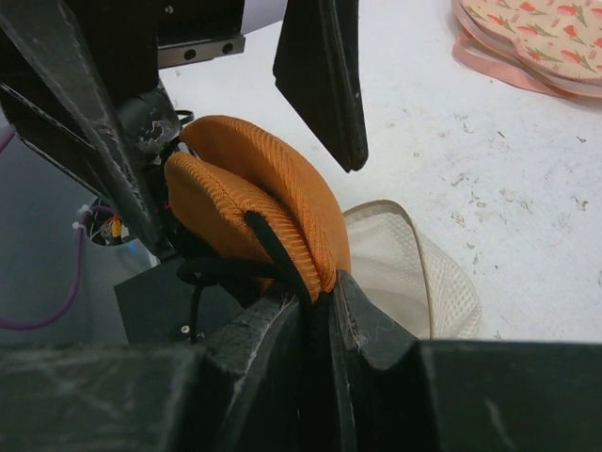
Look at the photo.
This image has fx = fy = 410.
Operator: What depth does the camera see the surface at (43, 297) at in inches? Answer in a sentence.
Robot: The camera is 18.1 inches from the surface at (43, 297).
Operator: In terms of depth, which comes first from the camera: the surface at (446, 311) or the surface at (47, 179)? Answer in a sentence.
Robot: The surface at (446, 311) is closer.
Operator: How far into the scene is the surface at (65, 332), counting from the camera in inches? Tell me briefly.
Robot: Somewhere near 17.0 inches.
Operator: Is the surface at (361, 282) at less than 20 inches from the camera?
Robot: Yes.
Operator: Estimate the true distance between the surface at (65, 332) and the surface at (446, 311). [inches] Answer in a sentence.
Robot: That's roughly 14.9 inches.
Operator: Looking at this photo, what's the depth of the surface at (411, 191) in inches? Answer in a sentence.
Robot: The depth is 18.3 inches.
